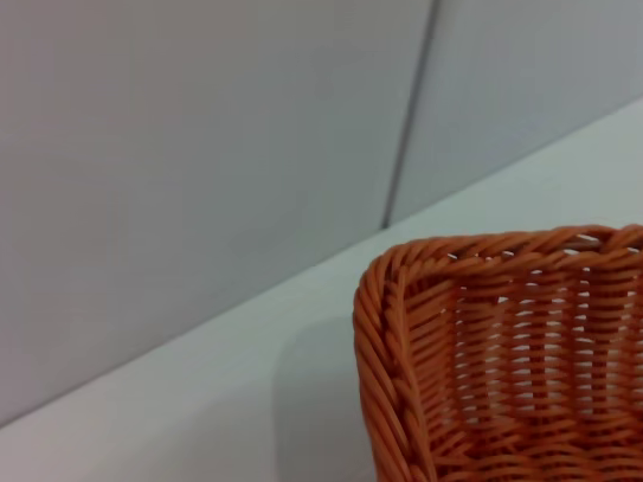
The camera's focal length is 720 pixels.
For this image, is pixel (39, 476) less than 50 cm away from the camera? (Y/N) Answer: Y
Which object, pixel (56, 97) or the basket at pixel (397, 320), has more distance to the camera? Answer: Looks like the basket at pixel (397, 320).
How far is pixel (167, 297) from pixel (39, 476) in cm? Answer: Approximately 8.1 cm.
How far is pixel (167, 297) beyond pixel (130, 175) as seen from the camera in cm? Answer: by 5.9 cm
